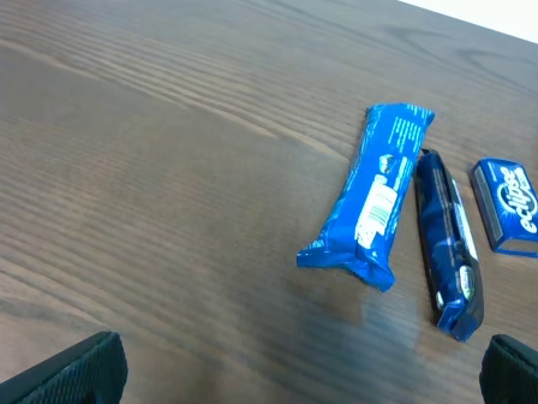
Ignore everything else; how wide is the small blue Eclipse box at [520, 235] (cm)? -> Roughly 4.1 centimetres.
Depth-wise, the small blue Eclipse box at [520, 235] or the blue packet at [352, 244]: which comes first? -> The blue packet is closer to the camera.
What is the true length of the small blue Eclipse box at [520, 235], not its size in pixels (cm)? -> I'd say 7.9 centimetres.
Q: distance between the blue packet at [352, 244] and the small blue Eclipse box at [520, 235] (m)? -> ~0.131 metres
